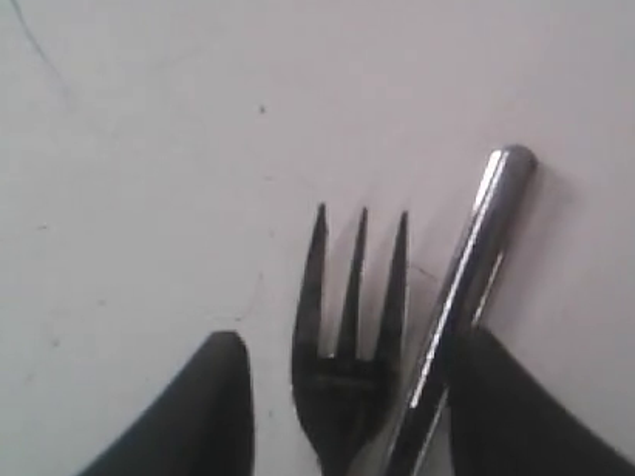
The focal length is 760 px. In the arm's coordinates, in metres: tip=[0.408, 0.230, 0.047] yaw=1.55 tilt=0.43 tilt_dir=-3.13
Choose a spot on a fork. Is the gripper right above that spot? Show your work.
Fork: at (340, 391)
Where the gripper would land: (337, 403)
Error right in the picture: about 0.000 m
Error up in the picture: about 0.002 m
Picture right, in the arm's axes = (cos(yaw), sin(yaw)) = (cos(1.55), sin(1.55)) = (0.021, 1.000)
Picture up, in the arm's axes = (-sin(yaw), cos(yaw)) = (-1.000, 0.021)
Move = error right * picture right + error up * picture up = 0.000 * (0.021, 1.000) + 0.002 * (-1.000, 0.021) = (-0.002, 0.000) m
New position = tip + move = (0.408, 0.230) + (-0.002, 0.000) = (0.406, 0.230) m
Length of the move = sqrt((-0.002)^2 + 0.000^2) = 0.002 m
Lined up (within 0.02 m)? 0.002 < 0.02, so yes
